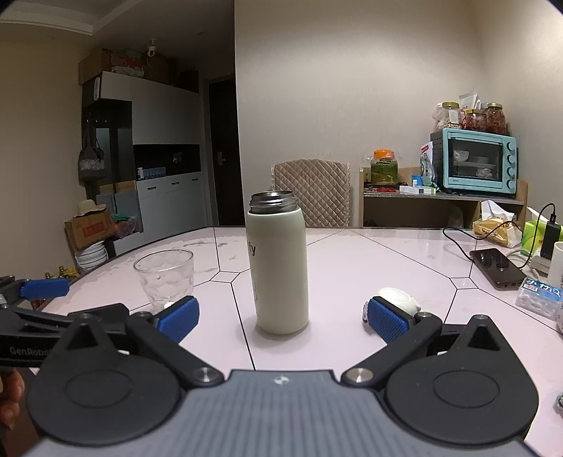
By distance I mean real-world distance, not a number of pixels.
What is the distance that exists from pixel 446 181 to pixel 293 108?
3.035 feet

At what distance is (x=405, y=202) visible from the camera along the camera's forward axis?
1.311m

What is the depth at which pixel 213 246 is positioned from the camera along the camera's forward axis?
0.649 metres

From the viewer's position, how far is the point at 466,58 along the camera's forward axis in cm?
98.1

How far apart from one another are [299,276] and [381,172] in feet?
3.623

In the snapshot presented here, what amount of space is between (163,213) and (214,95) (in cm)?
169.0

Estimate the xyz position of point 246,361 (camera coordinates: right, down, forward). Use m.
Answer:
(-0.037, 0.133, 0.258)

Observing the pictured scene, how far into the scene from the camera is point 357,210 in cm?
144.4

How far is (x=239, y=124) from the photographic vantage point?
1.509 meters

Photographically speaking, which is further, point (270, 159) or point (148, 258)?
point (270, 159)

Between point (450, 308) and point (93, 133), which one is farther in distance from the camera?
point (93, 133)

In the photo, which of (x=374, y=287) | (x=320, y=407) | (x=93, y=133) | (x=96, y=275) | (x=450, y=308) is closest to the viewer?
(x=320, y=407)

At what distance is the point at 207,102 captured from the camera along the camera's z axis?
9.645ft

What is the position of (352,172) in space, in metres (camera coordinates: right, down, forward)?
(0.395, -0.363, 1.405)

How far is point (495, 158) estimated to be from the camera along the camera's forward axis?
0.907 meters

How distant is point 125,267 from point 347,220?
1088 millimetres

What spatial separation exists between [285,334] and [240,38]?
5.801 feet

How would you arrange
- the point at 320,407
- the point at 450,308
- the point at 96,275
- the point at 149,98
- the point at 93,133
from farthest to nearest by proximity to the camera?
the point at 149,98
the point at 93,133
the point at 96,275
the point at 450,308
the point at 320,407

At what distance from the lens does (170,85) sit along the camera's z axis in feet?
7.683

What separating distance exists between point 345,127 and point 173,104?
2096mm

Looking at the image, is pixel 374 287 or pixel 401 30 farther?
pixel 401 30

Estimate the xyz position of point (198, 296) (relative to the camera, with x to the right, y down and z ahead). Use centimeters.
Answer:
(-13.5, 9.5, 40.3)

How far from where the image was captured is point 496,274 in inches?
13.61
